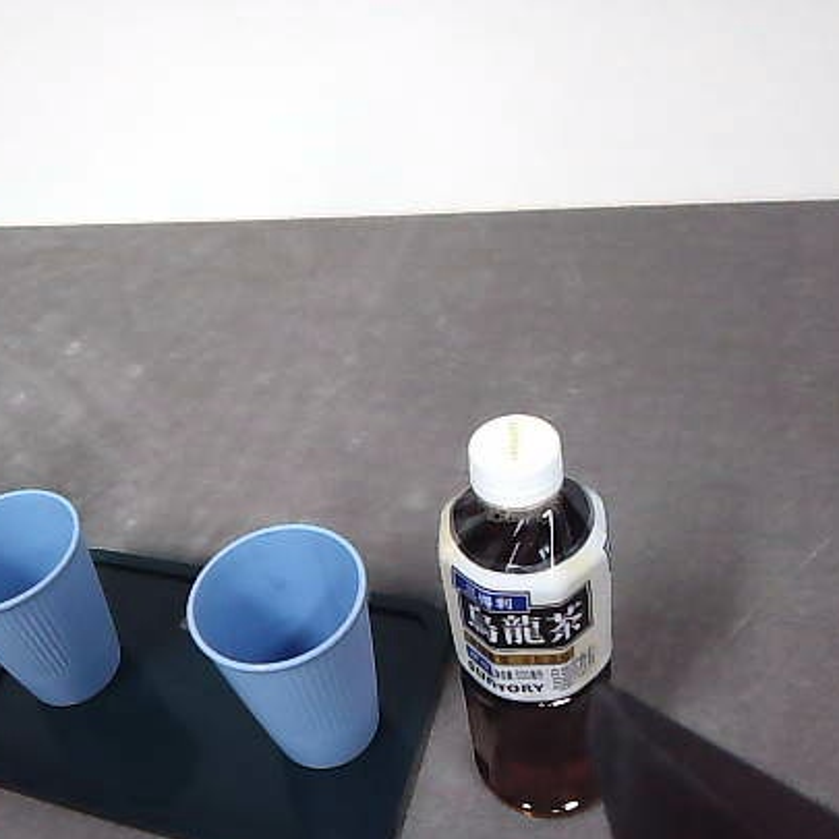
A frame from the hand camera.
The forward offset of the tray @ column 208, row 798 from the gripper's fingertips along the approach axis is 28.1cm.
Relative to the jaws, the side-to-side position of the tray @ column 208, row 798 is 4.0cm to the left.
